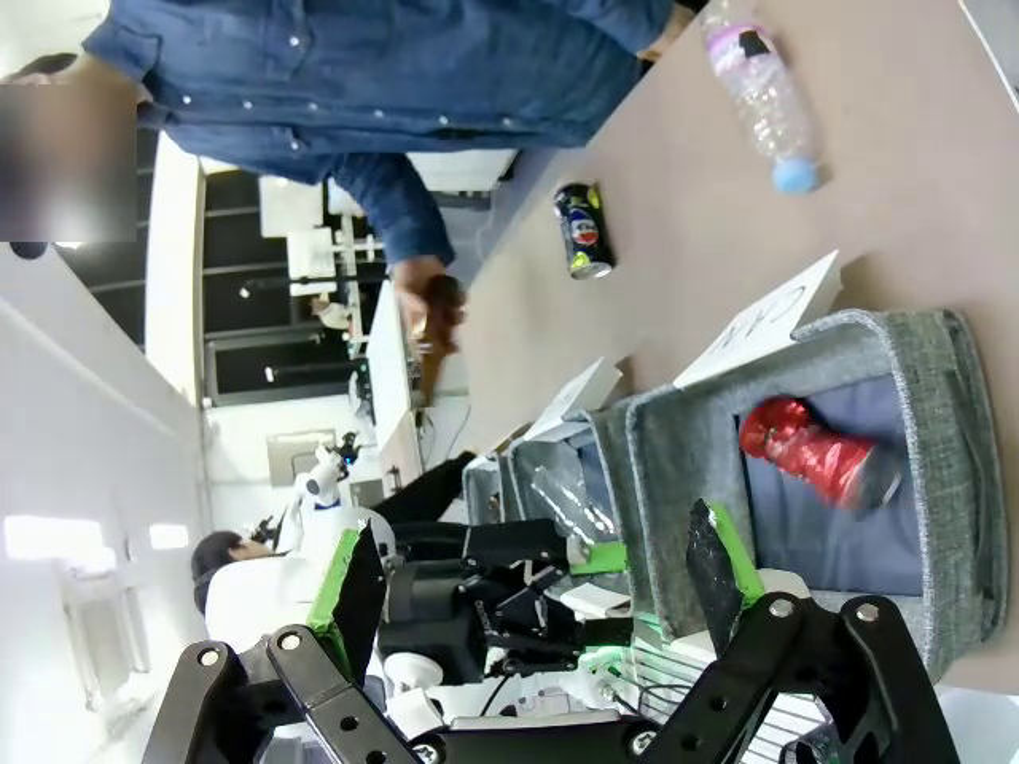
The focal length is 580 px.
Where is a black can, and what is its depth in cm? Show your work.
Location: (578, 202)
Edge pixels: (571, 183), (595, 277)
Apparent span = sqrt((595 - 571)**2 + (277 - 183)**2) = 97 px
True span ~ 12.1 cm
Depth = focal length * true span / apparent span = 580 * 12.1 / 97 = 72.4 cm
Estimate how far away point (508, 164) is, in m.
3.241
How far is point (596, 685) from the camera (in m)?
1.005
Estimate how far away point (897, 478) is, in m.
0.340
